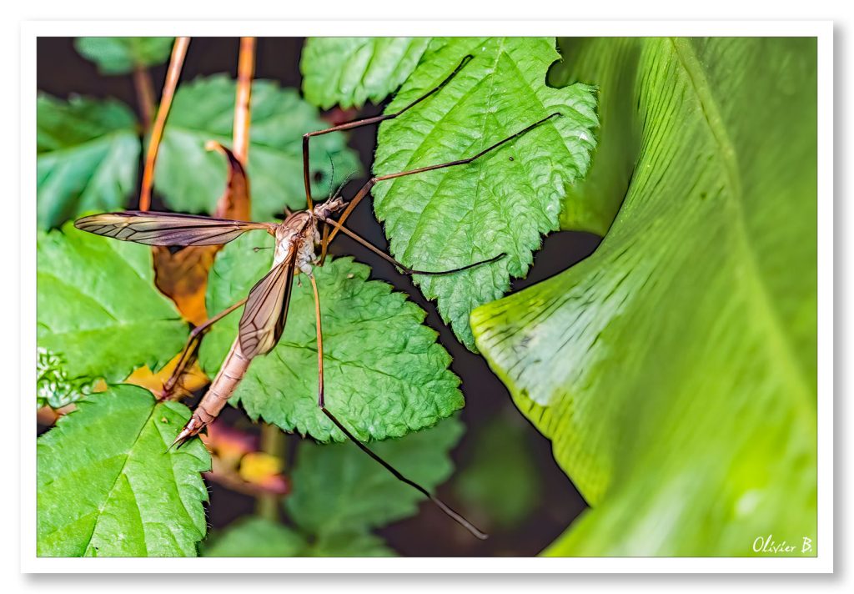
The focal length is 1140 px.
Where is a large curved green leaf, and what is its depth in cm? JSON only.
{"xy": [685, 308], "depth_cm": 9.0}
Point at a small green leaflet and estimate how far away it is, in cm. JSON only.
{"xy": [484, 183], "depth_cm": 9.8}
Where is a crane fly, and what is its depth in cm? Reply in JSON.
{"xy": [279, 274], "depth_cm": 10.1}
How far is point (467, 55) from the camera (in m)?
0.103
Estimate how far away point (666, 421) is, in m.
0.089
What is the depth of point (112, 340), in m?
0.108
